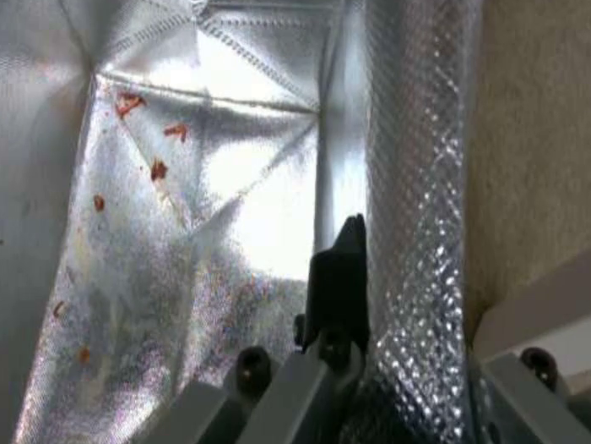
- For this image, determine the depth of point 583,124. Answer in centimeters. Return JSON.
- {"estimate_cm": 38.8}
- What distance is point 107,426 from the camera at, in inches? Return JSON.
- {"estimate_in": 11.1}
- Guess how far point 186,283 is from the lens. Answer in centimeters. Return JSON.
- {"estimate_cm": 31.0}
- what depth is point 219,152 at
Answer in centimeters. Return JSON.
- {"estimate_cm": 33.9}
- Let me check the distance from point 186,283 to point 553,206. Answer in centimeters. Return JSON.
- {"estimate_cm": 32.2}
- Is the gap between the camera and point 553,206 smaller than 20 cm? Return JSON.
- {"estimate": false}
